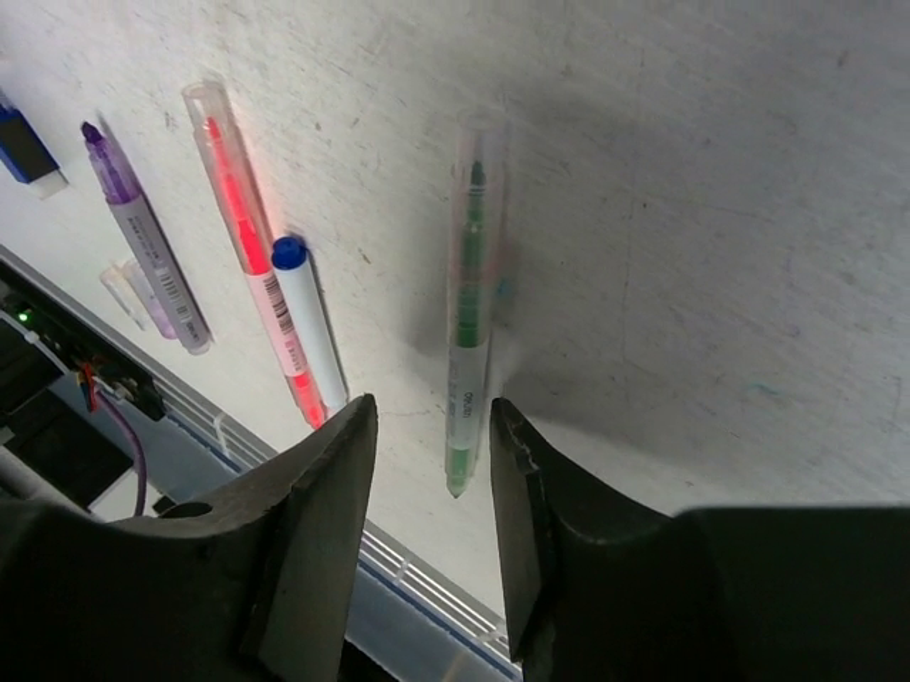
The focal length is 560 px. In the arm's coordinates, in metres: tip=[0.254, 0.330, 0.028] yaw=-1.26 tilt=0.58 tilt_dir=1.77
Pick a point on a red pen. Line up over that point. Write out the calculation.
Red pen: at (216, 134)
Spot straight below the gripper: (441, 399)
Offset right in the image ≈ -0.064 m
Offset up in the image ≈ 0.058 m
Image right, in the arm's axes = (cos(yaw), sin(yaw)) = (cos(-1.26), sin(-1.26)) = (0.306, -0.952)
Image up, in the arm's axes = (-sin(yaw), cos(yaw)) = (0.952, 0.306)
Move = offset right · image right + offset up · image up = -0.064 · (0.306, -0.952) + 0.058 · (0.952, 0.306) = (0.036, 0.079) m
Goal = tip + move = (0.254, 0.330) + (0.036, 0.079) = (0.290, 0.409) m
Length of the move = √(0.036² + 0.079²) = 0.087 m
Lined up already (within 0.02 m)? 0.087 ≥ 0.02, so no
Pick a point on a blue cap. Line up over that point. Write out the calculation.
Blue cap: at (289, 249)
Spot straight below the gripper: (441, 399)
Offset right in the image ≈ -0.050 m
Offset up in the image ≈ 0.030 m
Image right, in the arm's axes = (cos(yaw), sin(yaw)) = (cos(-1.26), sin(-1.26)) = (0.306, -0.952)
Image up, in the arm's axes = (-sin(yaw), cos(yaw)) = (0.952, 0.306)
Move = offset right · image right + offset up · image up = -0.050 · (0.306, -0.952) + 0.030 · (0.952, 0.306) = (0.013, 0.057) m
Goal = tip + move = (0.254, 0.330) + (0.013, 0.057) = (0.267, 0.387) m
Length of the move = √(0.013² + 0.057²) = 0.058 m
Lined up already (within 0.02 m)? 0.058 ≥ 0.02, so no
